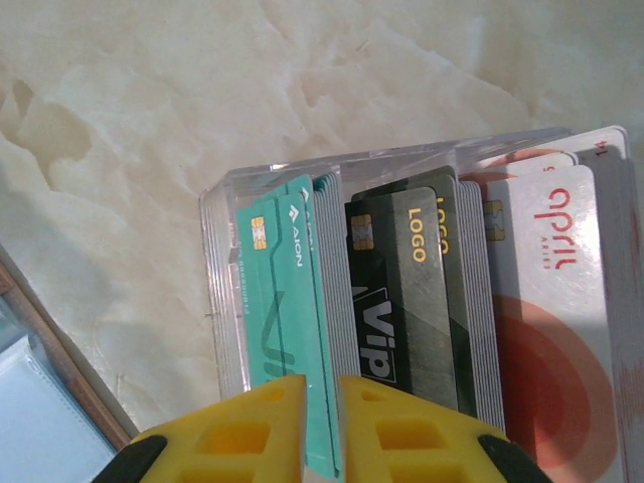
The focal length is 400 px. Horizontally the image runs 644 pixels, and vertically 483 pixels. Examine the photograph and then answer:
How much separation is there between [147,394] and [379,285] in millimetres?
109

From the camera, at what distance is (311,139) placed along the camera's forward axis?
0.548 feet

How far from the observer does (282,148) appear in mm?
166

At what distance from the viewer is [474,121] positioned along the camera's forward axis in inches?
6.79

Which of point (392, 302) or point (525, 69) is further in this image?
point (525, 69)

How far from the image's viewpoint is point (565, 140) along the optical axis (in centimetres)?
10.5

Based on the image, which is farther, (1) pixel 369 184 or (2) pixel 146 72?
(2) pixel 146 72

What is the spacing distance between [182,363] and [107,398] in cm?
3.4

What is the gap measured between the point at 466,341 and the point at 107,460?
0.475 feet

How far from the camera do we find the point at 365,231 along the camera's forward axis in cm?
12.5

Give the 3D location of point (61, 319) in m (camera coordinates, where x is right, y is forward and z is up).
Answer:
(-0.106, 0.159, -0.030)

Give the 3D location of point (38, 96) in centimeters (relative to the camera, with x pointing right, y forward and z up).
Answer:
(-11.5, 15.9, 6.1)

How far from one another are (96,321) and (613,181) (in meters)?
0.181

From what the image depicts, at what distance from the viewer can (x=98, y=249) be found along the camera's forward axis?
0.160 metres

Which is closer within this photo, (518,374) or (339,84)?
(518,374)

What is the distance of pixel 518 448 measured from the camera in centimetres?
6.1

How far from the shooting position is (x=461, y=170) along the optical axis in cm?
11.2

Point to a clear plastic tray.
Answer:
(216, 292)
